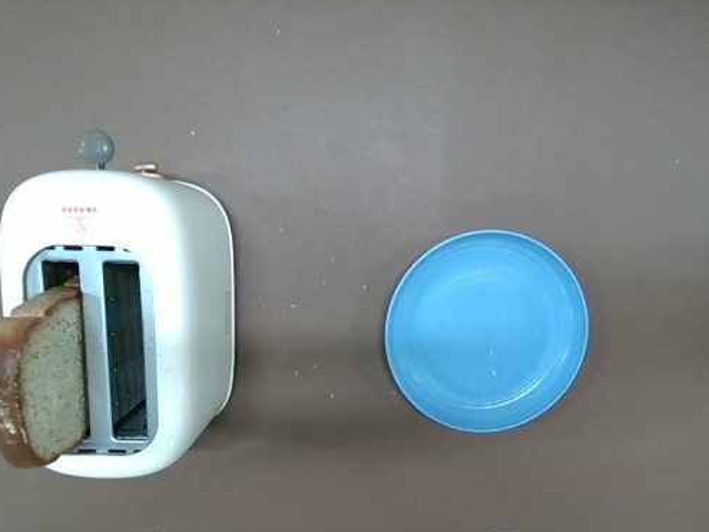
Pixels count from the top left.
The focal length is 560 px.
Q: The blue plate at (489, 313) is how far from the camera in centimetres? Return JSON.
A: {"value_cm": 55.0}
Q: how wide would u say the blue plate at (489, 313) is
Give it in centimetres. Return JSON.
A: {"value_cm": 19.8}
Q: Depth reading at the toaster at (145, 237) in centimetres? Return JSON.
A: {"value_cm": 37.7}
